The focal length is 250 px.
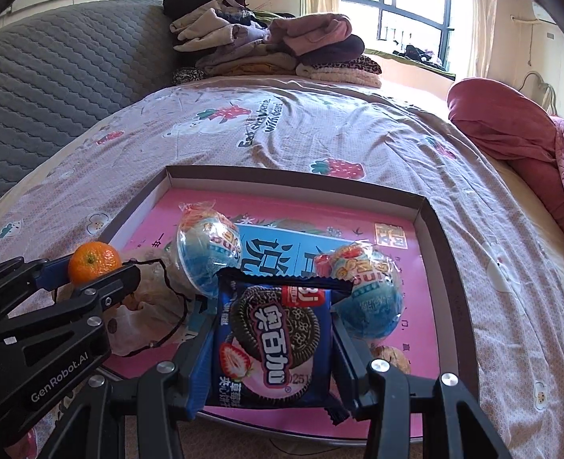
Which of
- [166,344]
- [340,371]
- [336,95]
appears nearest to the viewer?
[340,371]

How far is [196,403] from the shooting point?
0.062 meters

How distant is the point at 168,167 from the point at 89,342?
0.242 meters

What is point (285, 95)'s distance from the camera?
0.567 meters

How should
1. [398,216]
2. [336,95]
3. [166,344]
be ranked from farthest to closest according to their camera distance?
[336,95] → [398,216] → [166,344]

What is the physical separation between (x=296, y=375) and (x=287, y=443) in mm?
63

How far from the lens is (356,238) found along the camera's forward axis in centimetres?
22.0

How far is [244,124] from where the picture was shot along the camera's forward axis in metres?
0.414

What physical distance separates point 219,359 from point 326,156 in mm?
312

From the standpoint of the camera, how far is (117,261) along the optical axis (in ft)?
0.432

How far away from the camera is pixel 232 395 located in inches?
3.19

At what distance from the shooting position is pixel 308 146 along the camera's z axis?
0.362 m

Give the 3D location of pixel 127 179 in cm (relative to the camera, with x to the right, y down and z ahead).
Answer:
(-21.8, -7.7, 29.5)

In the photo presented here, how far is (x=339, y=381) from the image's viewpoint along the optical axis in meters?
0.079

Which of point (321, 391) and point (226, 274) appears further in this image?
point (226, 274)

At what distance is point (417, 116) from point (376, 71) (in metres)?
0.582

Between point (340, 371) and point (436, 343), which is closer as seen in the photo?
point (340, 371)

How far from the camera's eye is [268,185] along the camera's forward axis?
0.260 meters

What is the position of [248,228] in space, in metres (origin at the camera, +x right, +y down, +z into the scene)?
(-0.031, -0.001, 0.225)

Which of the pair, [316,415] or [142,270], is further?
[142,270]

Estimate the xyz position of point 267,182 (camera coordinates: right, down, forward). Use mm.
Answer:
(-16, -51, 259)

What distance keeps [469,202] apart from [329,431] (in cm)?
35.0

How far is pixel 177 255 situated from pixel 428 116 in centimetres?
67.6
